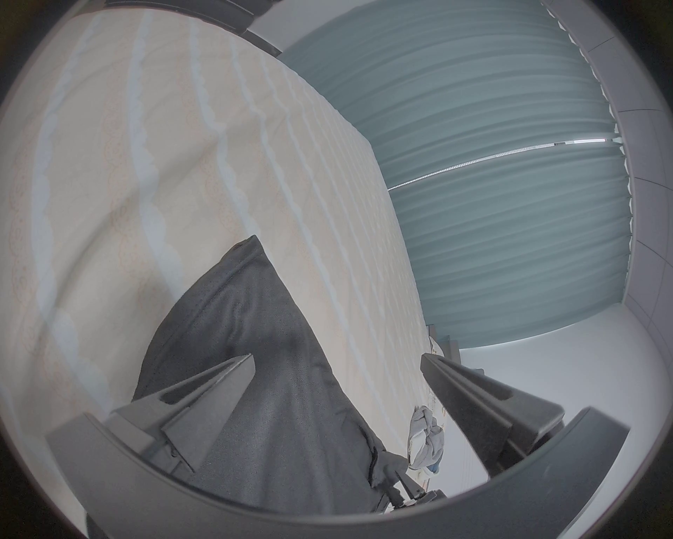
Question: Checking: how far is point [406, 130] from my camera right now?
(A) 4272 mm
(B) 8666 mm
(C) 1038 mm
(D) 2106 mm
Answer: (C)

Question: Quick one: depth of point [283, 140]?
(A) 123 mm
(B) 223 mm
Answer: (B)

Question: Tell me which of point [387, 194] and point [234, 231] is more distant from the lens.
(A) point [387, 194]
(B) point [234, 231]
Answer: (A)

Question: depth of point [443, 215]
(A) 604 mm
(B) 1180 mm
Answer: (B)

Question: I'm trying to figure out if point [245, 137] or point [473, 210] is closer to the camera. Which?
(A) point [473, 210]
(B) point [245, 137]
Answer: (B)

